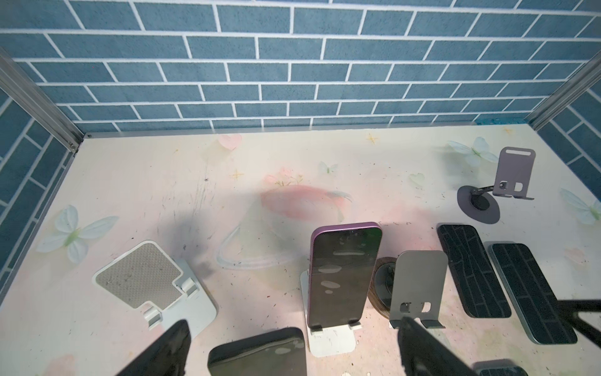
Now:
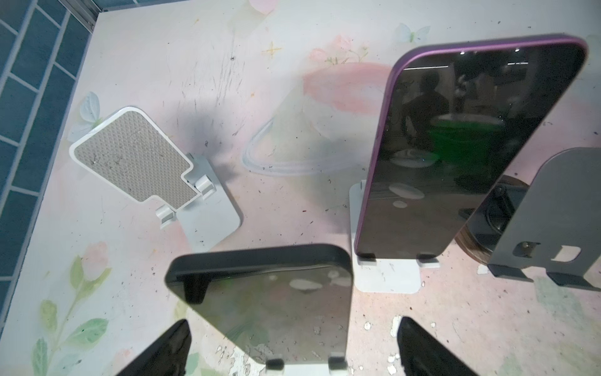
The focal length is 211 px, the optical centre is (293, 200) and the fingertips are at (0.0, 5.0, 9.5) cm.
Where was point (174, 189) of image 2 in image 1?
[165, 294]
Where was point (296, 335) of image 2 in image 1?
out of view
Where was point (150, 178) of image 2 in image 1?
[148, 288]
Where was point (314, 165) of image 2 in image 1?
[273, 259]
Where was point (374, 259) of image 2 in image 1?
[321, 329]
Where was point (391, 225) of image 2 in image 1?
[326, 304]
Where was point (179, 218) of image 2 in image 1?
[163, 317]
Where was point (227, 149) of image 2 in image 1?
[203, 250]
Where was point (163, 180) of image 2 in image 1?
[158, 288]
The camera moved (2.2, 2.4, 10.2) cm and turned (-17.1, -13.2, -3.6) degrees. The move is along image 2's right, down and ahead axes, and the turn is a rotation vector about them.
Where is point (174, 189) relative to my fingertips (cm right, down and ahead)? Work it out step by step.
Match in image 1: (165, 294)
Lens distortion: small
Without the rotation = (165, 294) rotated by (17.1, 13.2, 3.6) degrees = (228, 215)
Parallax in x = 228 - 174 = 54 px
Pixels from centre = 228 - 293 = -65 px
Depth = (focal length · move right - pixels from centre · move ahead) / parallax = (211 · 2.2 - (-65) · 10.2) / 54 = (464.2 - (-663)) / 54 = 1127.2 / 54 = 20.9 cm
Right of the camera = (x - centre x) · depth / focal length = (174 - 293) · 20.9 / 211 = -11.8 cm
Down from the camera = (y - centre y) · depth / focal length = (189 - 200) · 20.9 / 211 = -1.1 cm
Offset = (right, down, depth) - fingertips = (-11.8, -1.1, 20.9) - (0.0, 5.0, 9.5) = (-11.8, -6.1, 11.4) cm
Would closing now pinch that exact spot? no
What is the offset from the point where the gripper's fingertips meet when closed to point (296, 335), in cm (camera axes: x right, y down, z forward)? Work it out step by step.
Match in image 1: out of view, so can't triangulate
Estimated depth ≈ 11.9 cm
Right of the camera ≈ 0.1 cm
Down from the camera ≈ 7.1 cm
Offset = (right, down, depth) - fingertips = (0.1, 7.1, 11.9) - (0.0, 5.0, 9.5) = (0.1, 2.1, 2.4) cm
Would closing now pinch that exact spot? no
